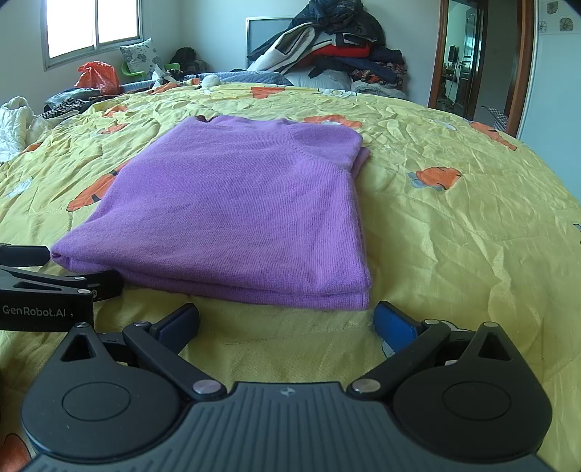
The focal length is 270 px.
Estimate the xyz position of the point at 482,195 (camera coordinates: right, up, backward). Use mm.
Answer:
(218, 54, -244)

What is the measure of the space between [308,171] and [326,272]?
9.9 centimetres

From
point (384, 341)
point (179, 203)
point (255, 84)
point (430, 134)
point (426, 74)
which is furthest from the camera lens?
point (426, 74)

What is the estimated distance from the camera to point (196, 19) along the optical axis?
6.871 ft

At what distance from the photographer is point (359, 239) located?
0.459 ft

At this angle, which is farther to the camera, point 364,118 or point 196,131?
point 364,118

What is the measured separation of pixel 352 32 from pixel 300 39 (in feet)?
1.212

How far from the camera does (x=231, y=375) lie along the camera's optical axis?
0.387 feet

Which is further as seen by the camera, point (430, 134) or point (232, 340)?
point (430, 134)

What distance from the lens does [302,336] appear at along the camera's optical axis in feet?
0.445

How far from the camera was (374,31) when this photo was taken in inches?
57.18

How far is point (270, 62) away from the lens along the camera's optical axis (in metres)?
1.640

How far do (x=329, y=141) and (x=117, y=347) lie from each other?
0.287 metres

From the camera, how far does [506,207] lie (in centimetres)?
22.9

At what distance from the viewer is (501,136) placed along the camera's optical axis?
18.80 inches

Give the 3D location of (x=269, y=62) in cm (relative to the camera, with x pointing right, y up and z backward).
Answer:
(-13.8, 131.4, -165.4)

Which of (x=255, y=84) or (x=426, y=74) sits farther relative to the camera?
(x=426, y=74)

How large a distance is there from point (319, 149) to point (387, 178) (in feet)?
0.255

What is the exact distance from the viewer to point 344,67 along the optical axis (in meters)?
1.665

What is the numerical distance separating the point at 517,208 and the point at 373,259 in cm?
22.1

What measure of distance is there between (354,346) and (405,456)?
98 mm

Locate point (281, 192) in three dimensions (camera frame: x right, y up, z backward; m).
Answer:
(-0.005, 0.038, -0.203)

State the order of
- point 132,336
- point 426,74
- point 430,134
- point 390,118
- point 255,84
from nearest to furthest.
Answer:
point 132,336, point 430,134, point 390,118, point 255,84, point 426,74
